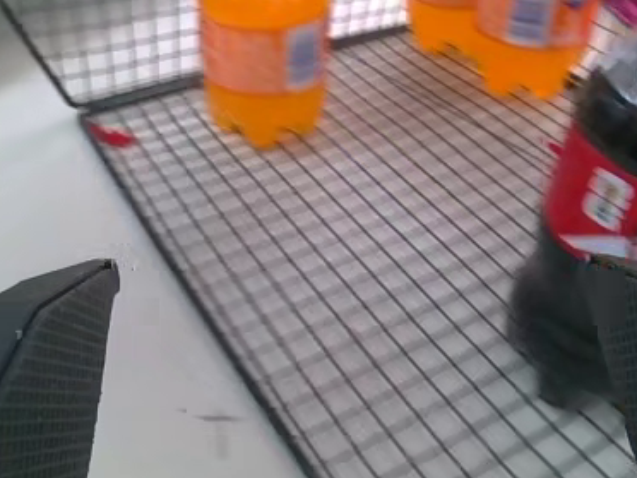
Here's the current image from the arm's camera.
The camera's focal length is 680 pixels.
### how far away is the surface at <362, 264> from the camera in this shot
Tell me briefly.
The depth is 0.282 m.

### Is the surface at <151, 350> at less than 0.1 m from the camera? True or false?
false

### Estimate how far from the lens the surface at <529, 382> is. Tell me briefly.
Estimated at 0.241 m.

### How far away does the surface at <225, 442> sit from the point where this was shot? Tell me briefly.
I'd estimate 0.217 m.

